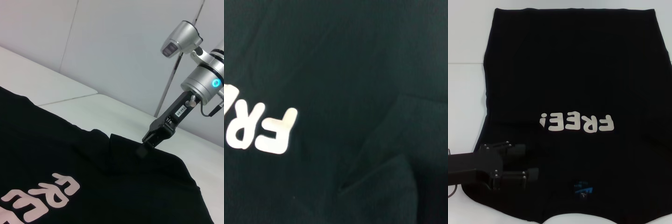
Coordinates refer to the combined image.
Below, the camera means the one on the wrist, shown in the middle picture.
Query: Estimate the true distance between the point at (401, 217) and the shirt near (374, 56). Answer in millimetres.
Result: 142 mm.
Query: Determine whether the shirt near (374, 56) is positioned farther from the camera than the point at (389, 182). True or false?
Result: True.
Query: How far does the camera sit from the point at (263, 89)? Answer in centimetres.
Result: 29.0 cm.
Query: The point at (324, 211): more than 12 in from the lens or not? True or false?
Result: False.
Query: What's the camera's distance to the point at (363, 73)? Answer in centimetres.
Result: 26.3 cm.
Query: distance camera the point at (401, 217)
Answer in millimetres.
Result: 208 mm.
